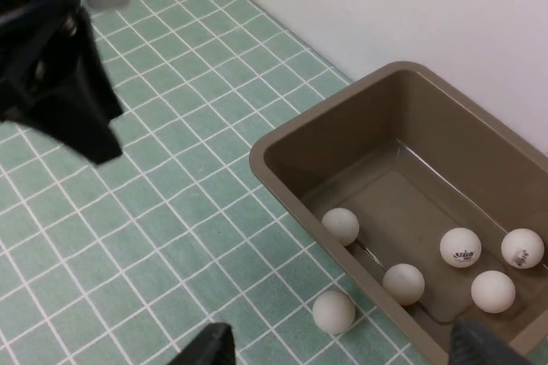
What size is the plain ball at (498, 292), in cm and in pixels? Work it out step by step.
Real size ≈ 4.0 cm
Edges: (471, 292), (515, 292)
Size in the image = 515 - 471 = 44 px
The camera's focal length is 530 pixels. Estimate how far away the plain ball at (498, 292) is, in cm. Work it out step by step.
Depth = focal length * real size / size in the image = 530 * 4.0 / 44 = 48.2 cm
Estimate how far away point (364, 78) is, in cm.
56.9
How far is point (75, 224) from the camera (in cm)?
56.3
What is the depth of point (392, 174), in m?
0.61
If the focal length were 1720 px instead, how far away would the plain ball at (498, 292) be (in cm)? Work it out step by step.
Depth = focal length * real size / size in the image = 1720 * 4.0 / 44 = 156.4 cm
